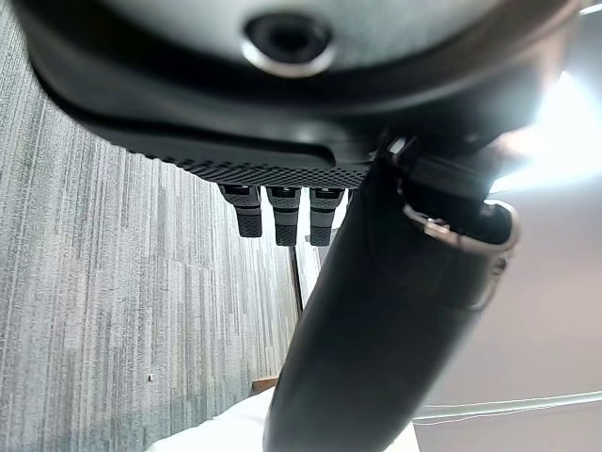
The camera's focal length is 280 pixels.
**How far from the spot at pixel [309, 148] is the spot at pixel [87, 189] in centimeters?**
85.3 centimeters

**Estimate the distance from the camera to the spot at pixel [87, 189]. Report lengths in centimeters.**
70.5 centimeters

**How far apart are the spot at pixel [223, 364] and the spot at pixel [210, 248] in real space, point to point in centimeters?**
45.1 centimeters

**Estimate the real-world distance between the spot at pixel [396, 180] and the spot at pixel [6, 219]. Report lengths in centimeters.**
76.5 centimeters

